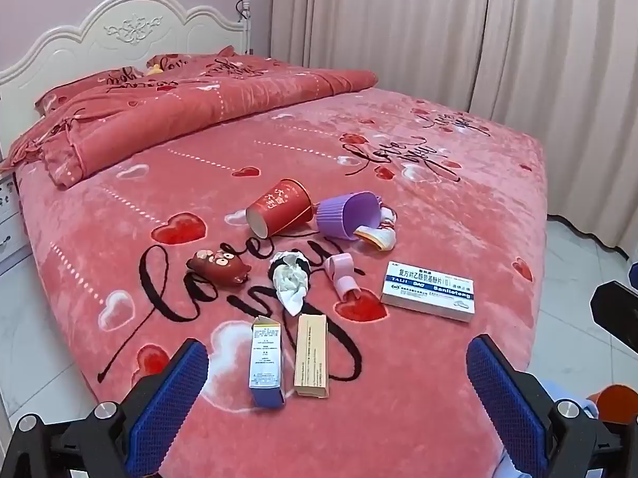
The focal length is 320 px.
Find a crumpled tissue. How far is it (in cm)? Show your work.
Location: (292, 282)
Edge pixels: (272, 283), (309, 283)
Span in pixels = 309 - 272 = 37 px
True span ~ 4.0 cm
Distance from the camera = focal length * true span / span in pixels = 320 * 4.0 / 37 = 34.6 cm
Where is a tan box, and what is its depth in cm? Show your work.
Location: (313, 356)
Edge pixels: (295, 356), (327, 356)
Span in pixels = 327 - 295 = 32 px
True span ~ 2.9 cm
Distance from the camera = focal length * true span / span in pixels = 320 * 2.9 / 32 = 29.0 cm
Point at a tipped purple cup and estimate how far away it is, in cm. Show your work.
Location: (346, 214)
Edge pixels: (317, 224), (381, 210)
Span in pixels = sqrt((381 - 317)**2 + (224 - 210)**2) = 66 px
True span ~ 9.7 cm
Distance from the camera = focal length * true span / span in pixels = 320 * 9.7 / 66 = 47.0 cm
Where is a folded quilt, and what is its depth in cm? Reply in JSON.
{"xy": [191, 116], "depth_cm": 82.5}
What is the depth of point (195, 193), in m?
0.560
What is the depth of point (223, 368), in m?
0.282
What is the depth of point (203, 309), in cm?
33.9
